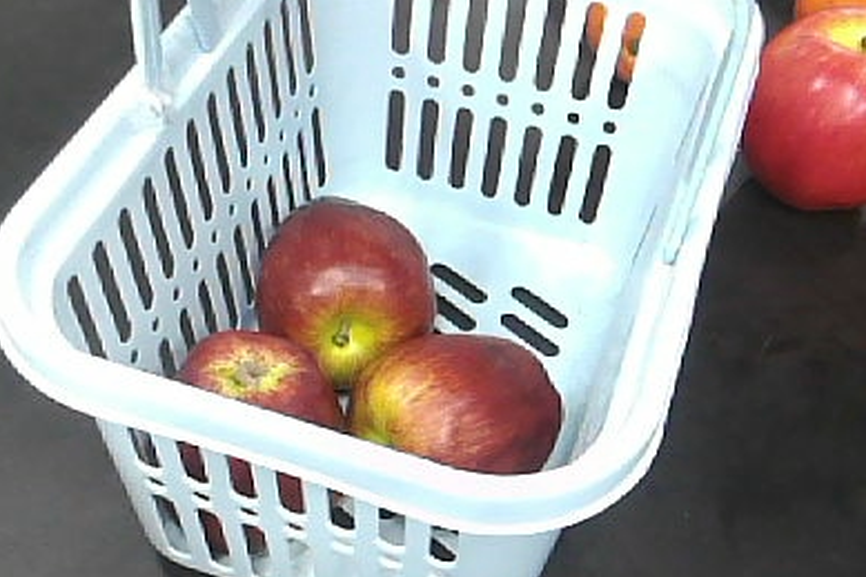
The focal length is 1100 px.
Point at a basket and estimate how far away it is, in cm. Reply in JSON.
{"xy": [433, 76], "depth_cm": 48.4}
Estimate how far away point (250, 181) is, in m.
0.43
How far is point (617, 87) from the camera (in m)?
0.48
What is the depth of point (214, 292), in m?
0.42
